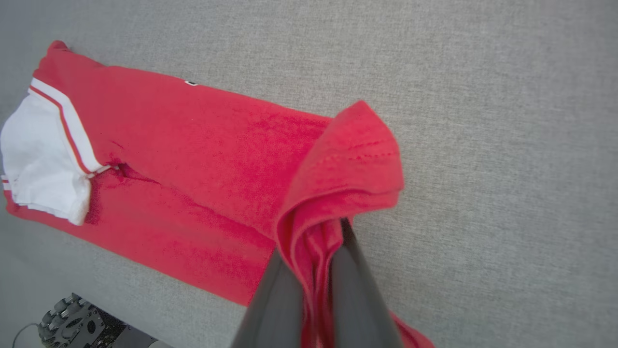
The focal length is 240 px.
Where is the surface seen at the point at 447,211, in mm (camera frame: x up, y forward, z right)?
(-23, 140, 83)

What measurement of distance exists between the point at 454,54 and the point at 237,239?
0.624 feet

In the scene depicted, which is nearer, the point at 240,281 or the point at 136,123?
the point at 240,281

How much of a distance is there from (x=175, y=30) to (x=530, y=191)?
295 millimetres

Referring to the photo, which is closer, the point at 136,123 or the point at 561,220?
the point at 561,220

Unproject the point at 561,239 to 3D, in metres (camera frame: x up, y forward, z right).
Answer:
(-0.037, 0.125, 0.142)

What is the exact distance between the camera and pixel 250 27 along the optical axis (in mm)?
189

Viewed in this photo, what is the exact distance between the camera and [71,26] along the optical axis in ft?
0.840

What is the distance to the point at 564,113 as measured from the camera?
13.1 centimetres

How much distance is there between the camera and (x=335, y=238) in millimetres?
73

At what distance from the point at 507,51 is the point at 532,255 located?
12.3 cm

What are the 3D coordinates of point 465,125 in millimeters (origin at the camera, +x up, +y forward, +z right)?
(29, 143, 96)

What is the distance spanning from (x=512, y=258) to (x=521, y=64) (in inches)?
4.60

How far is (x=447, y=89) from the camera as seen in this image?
148 mm

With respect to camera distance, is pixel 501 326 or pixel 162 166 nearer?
pixel 501 326

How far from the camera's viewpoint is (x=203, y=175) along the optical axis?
172 mm

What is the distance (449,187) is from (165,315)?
0.237 meters

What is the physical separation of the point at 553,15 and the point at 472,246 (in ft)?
0.511

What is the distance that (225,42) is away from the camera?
7.60 inches

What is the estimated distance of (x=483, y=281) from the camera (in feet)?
0.435

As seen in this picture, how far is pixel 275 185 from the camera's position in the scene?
0.158 metres
